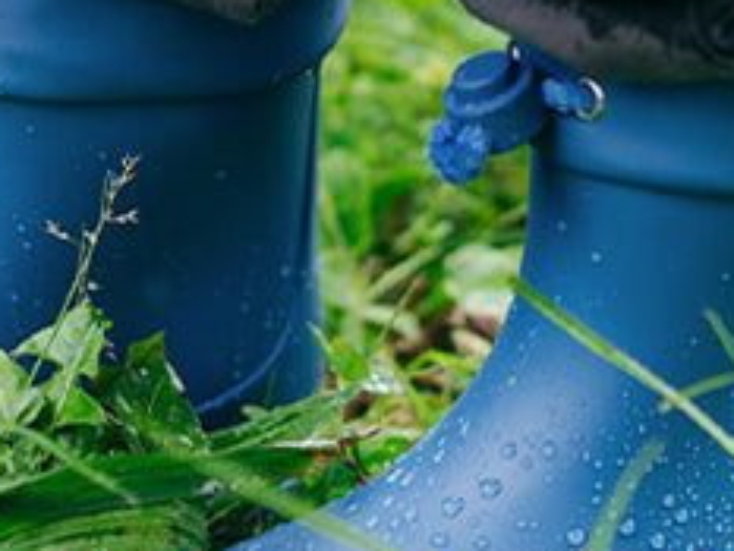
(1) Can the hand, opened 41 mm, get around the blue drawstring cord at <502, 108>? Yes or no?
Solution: yes
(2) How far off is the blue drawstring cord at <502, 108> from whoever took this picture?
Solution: 573 mm
